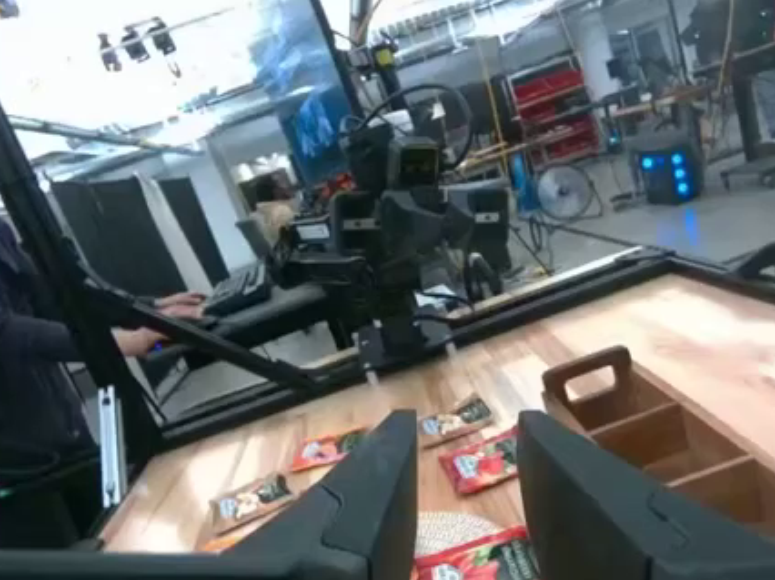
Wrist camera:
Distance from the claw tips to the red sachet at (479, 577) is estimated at 27 centimetres.
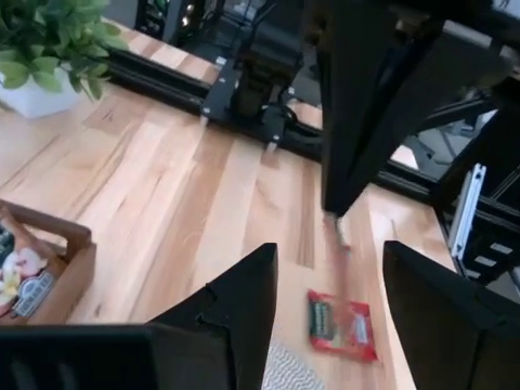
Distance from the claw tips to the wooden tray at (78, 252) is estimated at 23 centimetres.
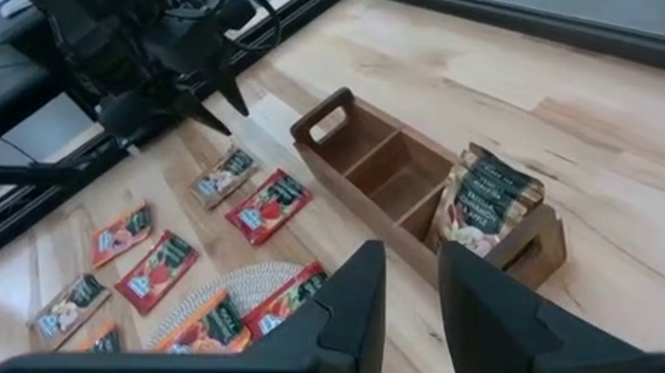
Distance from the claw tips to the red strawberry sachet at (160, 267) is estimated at 42 centimetres.
